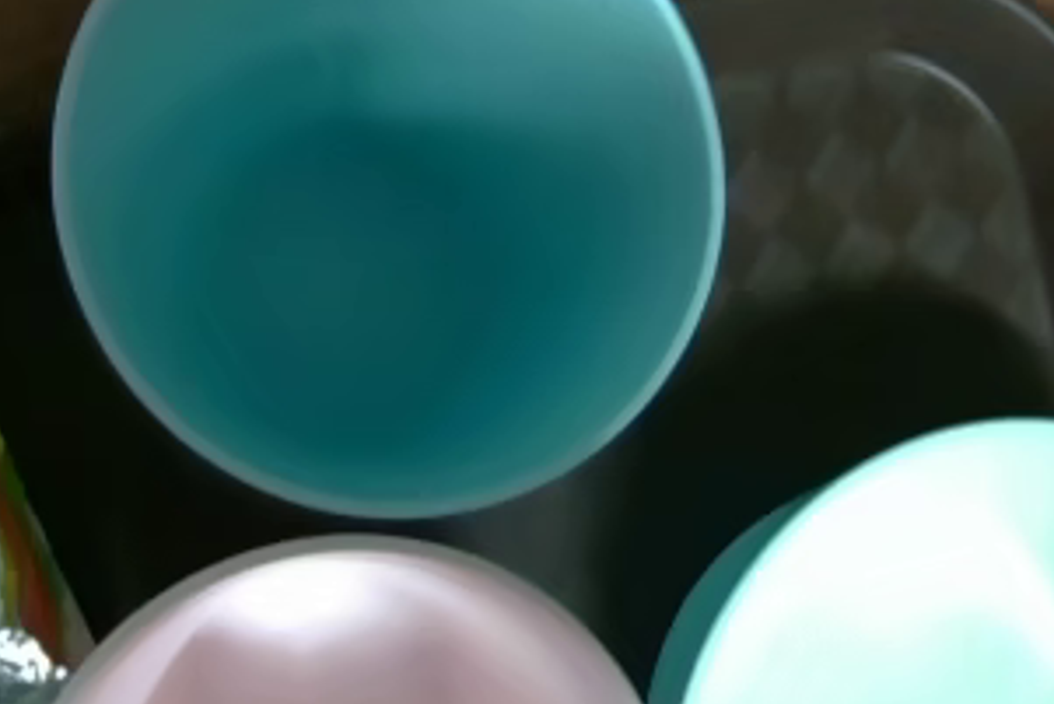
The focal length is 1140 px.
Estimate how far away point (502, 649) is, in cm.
13.5
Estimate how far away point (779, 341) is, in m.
0.224
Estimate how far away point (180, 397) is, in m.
0.129
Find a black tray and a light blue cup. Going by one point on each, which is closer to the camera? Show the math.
Black tray: pixel (936, 285), depth ~ 22.8 cm
Light blue cup: pixel (393, 155), depth ~ 20.0 cm
Compare the depths: 20.0 < 22.8
Closer to the camera: light blue cup
